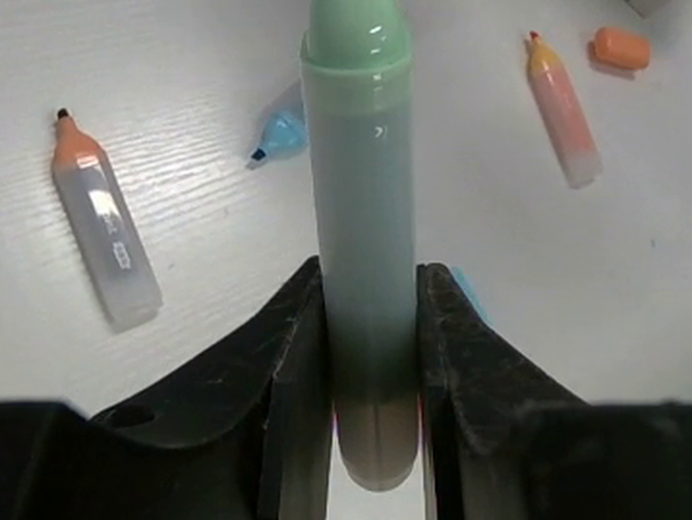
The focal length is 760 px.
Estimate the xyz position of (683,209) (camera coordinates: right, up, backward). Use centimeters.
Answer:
(23.0, 3.4, -49.6)

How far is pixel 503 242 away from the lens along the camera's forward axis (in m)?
0.434

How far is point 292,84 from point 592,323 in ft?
0.732

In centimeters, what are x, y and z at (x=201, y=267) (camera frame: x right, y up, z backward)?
(-6.7, -0.3, -36.5)

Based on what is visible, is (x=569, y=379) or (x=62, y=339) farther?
(x=569, y=379)

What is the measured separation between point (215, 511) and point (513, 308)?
38.5cm

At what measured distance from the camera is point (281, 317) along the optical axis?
0.112 metres

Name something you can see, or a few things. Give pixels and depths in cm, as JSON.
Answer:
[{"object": "uncapped mint marker", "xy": [360, 163], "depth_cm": 9.5}]

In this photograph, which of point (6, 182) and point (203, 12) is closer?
point (6, 182)

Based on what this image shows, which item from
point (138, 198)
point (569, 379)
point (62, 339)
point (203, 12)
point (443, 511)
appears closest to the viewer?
point (443, 511)

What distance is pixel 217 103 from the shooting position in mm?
388

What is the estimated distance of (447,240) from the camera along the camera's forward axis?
1.376ft

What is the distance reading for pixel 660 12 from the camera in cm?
54.0

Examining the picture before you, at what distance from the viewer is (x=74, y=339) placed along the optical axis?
33.8 cm

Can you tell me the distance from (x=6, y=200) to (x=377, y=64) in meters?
0.294

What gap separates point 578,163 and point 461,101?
8.5 centimetres

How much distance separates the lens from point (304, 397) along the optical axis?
0.277 ft

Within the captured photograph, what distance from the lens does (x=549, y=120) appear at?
1.531 feet
